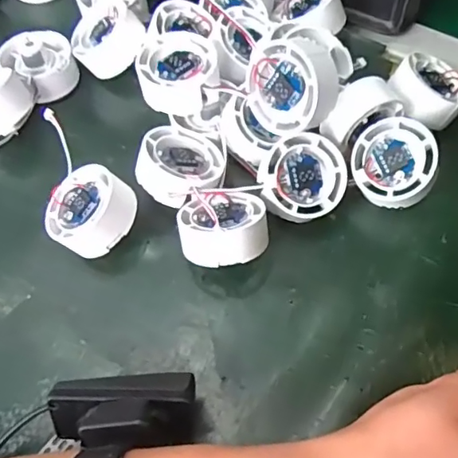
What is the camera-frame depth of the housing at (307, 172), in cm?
35.2
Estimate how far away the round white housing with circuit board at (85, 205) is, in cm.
34.2
